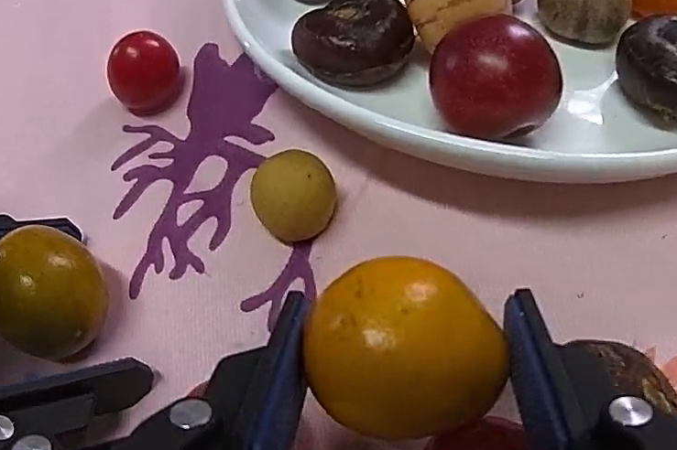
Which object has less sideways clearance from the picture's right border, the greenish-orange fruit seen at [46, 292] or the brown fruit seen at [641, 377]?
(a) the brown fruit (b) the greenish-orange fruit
a

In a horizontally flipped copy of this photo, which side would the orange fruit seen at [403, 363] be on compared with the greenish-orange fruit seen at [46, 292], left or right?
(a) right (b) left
b

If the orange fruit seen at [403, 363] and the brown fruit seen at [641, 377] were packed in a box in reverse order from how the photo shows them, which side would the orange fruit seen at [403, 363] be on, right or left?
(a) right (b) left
a

